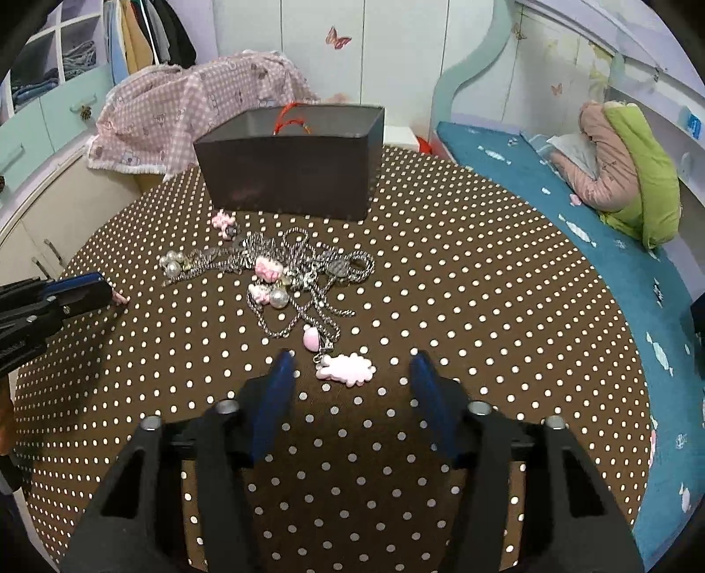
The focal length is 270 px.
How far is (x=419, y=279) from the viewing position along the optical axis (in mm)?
164

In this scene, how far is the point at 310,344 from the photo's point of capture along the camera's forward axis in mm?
129

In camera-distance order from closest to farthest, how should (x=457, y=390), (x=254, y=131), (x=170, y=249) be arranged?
(x=457, y=390) → (x=170, y=249) → (x=254, y=131)

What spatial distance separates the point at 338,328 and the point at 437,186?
17.4 cm

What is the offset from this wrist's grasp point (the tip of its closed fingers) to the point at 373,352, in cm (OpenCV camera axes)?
(0.9, -0.4, 0.4)

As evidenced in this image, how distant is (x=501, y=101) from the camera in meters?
1.040

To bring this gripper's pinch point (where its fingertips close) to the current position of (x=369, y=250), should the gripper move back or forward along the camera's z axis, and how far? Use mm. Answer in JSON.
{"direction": "forward", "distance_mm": 51}

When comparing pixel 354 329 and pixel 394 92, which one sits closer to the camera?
pixel 354 329

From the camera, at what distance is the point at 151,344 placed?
0.133 m

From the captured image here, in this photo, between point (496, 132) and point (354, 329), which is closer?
point (354, 329)

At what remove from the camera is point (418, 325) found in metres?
0.144

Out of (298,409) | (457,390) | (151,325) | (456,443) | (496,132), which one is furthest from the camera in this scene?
(496,132)

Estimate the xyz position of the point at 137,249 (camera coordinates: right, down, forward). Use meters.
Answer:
(-0.197, -0.034, 0.190)

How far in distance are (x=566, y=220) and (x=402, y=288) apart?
0.910 meters

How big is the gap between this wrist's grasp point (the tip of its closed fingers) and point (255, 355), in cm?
5.1

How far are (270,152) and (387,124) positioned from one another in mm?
1357

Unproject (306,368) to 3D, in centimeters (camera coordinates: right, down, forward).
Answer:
(-2.2, 4.0, 12.8)

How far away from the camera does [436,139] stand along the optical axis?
3.804 feet

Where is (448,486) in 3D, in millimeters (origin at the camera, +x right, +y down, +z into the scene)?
(42, 86, 89)

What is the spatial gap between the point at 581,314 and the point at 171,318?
279mm

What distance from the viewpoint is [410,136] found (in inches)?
44.56

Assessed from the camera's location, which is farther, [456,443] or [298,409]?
[298,409]

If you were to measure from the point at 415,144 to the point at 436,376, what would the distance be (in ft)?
3.942

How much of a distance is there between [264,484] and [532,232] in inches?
10.18

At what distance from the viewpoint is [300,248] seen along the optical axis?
17.6 cm

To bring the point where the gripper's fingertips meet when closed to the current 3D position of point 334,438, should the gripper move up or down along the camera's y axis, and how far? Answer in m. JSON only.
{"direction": "down", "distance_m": 0.030}

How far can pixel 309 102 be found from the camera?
977 mm
